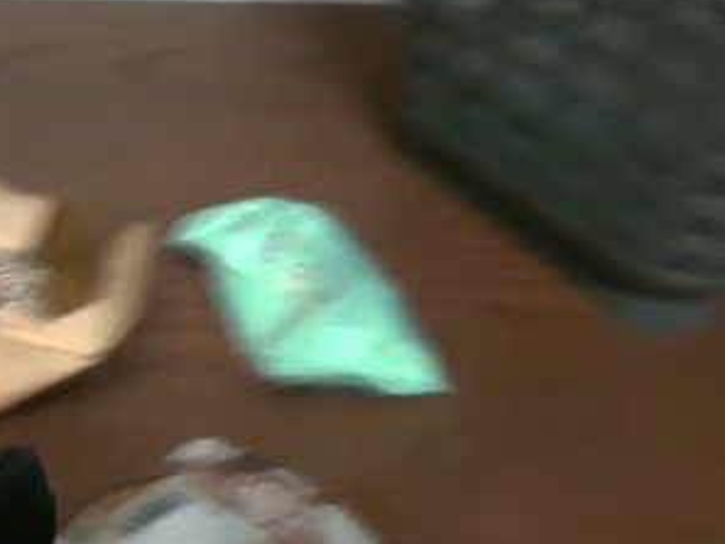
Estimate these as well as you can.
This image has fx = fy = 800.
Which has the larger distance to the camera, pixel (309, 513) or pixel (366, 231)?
pixel (366, 231)

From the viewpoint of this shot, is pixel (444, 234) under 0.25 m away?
nope

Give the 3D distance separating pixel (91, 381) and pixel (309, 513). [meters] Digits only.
0.12

